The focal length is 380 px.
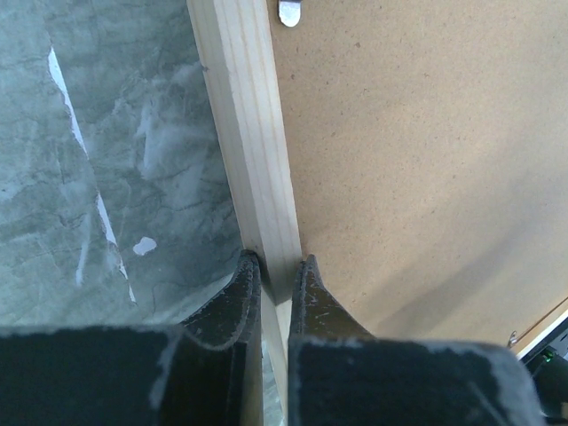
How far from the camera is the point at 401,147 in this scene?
161mm

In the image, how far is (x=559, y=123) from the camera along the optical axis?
22.7cm

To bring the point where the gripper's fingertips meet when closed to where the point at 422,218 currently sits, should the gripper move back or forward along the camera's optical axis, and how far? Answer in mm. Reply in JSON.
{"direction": "forward", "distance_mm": 40}

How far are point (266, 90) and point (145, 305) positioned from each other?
0.086 metres

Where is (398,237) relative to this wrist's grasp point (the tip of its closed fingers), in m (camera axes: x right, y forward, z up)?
(0.055, 0.035, 0.007)

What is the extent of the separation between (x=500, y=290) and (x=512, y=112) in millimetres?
143

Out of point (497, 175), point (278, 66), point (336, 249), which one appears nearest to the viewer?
point (278, 66)

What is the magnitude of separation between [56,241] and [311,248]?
8.9 centimetres

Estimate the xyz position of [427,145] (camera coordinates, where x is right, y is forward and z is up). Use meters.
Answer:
(0.065, 0.169, 0.031)

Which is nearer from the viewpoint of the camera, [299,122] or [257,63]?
[257,63]

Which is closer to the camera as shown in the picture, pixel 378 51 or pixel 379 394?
pixel 379 394

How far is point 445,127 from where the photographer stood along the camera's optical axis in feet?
0.563

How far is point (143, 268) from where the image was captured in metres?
0.132

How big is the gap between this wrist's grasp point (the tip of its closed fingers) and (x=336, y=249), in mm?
27

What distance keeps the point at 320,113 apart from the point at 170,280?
8.0 cm

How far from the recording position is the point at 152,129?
11.6cm

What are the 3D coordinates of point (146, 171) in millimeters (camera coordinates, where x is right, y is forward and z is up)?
(-42, 120, 13)

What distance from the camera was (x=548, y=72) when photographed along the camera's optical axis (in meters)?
0.199

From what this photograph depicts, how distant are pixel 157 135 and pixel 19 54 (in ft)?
0.122

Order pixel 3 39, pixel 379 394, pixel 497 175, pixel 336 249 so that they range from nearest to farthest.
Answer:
pixel 379 394
pixel 3 39
pixel 336 249
pixel 497 175

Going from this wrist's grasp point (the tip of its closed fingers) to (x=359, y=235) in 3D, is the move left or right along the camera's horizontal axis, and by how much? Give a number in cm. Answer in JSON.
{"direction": "right", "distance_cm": 3.3}

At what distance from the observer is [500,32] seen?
0.166m

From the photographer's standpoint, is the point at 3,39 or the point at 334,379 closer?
the point at 334,379

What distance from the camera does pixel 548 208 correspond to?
0.266 metres

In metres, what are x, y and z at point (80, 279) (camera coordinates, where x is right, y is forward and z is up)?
(-0.064, 0.122, -0.021)

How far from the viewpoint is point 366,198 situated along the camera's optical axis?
162mm
